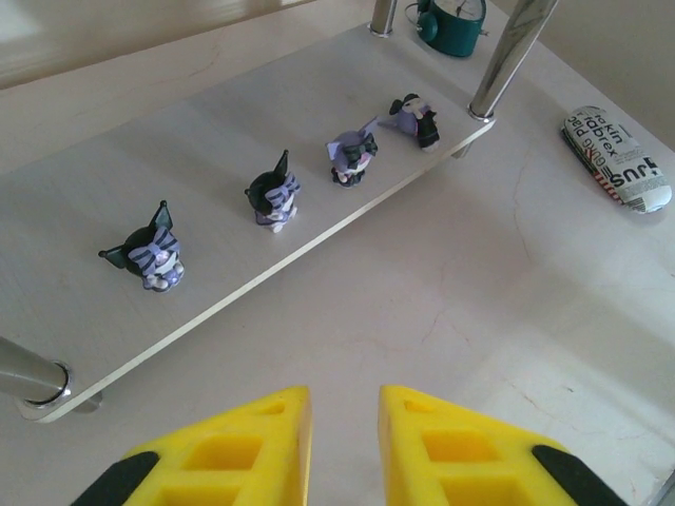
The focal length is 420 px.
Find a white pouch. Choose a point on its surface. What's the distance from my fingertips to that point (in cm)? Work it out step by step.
Where the fingertips would meet: pixel (345, 406), depth ≈ 9.4 cm
White pouch: pixel (617, 158), depth ≈ 49.7 cm
Ahead = object depth - fingertip depth = 49.7 - 9.4 = 40.3 cm
Right of the fingertips ≈ 33.6 cm
Down from the fingertips ≈ -14.8 cm
Distance = sqrt(ahead^2 + right^2 + down^2) = sqrt(40.3^2 + 33.6^2 + (-14.8)^2) = 54.5 cm
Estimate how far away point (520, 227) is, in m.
0.469
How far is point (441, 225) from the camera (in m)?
0.456
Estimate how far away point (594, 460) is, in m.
0.359
